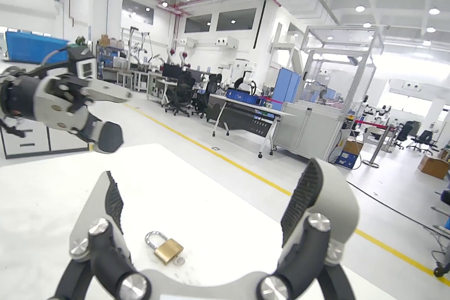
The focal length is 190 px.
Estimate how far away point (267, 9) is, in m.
5.07
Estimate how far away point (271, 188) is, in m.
2.09
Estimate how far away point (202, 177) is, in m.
0.63
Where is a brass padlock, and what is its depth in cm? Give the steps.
Pixel: (170, 249)
Endpoints: (154, 253), (168, 238)
Size in the image = sqrt((168 - 154)^2 + (253 - 238)^2) = 21 px
Physical size ≈ 3.7 cm
Depth = focal length * physical size / size in the image = 190 * 3.7 / 21 = 33.5 cm
